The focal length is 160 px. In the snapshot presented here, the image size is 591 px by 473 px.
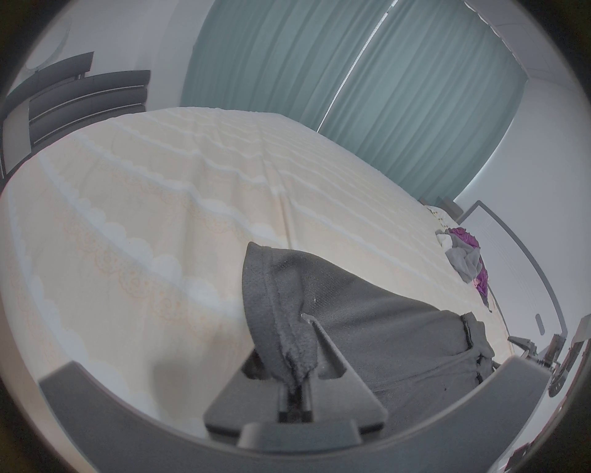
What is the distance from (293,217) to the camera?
18.4cm

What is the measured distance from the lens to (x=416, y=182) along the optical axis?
139.6 centimetres

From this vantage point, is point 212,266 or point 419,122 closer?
point 212,266

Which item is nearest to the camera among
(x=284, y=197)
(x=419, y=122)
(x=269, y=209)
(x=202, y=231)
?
(x=202, y=231)

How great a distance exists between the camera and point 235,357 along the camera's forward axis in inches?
2.93

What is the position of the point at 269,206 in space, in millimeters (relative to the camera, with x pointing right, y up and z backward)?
(-29, 35, -178)

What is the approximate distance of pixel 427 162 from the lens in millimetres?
1227

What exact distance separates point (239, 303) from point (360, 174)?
2.051ft

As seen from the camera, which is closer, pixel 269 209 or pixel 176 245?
pixel 176 245

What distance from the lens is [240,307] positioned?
9.7 centimetres

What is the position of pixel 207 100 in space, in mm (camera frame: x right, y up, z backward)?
(-939, 1476, -1255)

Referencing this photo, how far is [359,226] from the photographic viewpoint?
0.252 metres

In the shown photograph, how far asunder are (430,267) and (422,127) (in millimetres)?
1561

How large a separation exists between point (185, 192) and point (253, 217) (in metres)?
0.072

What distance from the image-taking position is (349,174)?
0.478m

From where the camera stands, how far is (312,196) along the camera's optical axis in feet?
0.805

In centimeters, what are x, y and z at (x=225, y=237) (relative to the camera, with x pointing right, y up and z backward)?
(-5.8, -0.1, -12.6)

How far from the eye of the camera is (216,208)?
5.54 inches

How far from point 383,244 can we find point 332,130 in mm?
1441

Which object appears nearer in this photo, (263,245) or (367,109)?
(263,245)

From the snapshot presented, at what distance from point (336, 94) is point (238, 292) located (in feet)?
5.402

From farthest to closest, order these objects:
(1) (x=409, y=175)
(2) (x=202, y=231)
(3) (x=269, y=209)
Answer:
(1) (x=409, y=175), (3) (x=269, y=209), (2) (x=202, y=231)

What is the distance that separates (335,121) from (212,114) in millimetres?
1247
